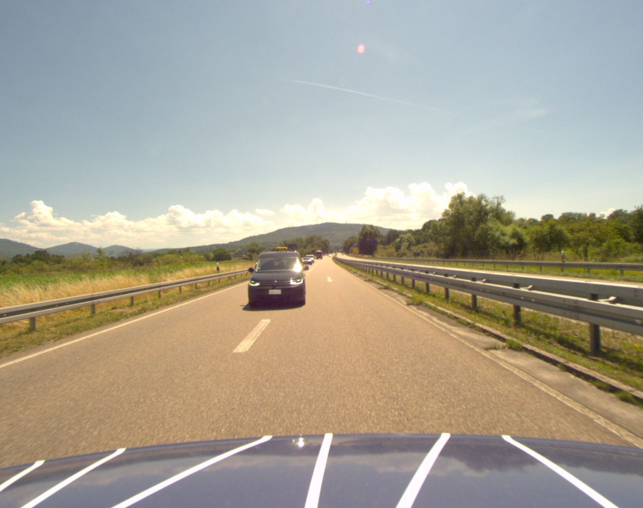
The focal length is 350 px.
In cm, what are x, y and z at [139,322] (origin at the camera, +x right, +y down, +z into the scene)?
(-506, 191, 975)

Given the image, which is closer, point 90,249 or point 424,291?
point 424,291

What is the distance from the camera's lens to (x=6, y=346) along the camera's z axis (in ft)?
23.2

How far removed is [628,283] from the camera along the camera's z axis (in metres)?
14.8

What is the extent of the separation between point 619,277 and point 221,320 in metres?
17.7

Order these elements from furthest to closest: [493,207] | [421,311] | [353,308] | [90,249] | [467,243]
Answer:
[90,249] > [467,243] > [493,207] > [353,308] > [421,311]

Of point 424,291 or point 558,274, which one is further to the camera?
point 558,274

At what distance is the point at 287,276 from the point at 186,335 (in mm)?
3932

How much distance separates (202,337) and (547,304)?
21.5 feet

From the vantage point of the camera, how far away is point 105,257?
62817mm

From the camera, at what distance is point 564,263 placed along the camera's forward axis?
19.6 metres

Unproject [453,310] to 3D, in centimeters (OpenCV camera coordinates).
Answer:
(359, 154, 923)

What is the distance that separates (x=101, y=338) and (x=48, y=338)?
112 cm

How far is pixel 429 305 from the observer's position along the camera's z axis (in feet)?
33.1

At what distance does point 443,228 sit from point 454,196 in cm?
592

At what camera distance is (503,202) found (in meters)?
53.3

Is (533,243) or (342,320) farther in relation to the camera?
(533,243)

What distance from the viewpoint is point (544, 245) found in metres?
39.7

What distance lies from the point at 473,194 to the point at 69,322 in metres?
59.7

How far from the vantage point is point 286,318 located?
9.33 metres

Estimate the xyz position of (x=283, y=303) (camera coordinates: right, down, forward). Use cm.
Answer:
(-115, 152, 1058)

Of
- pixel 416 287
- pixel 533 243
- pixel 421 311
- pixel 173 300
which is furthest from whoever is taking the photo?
pixel 533 243

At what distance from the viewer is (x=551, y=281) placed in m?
17.5
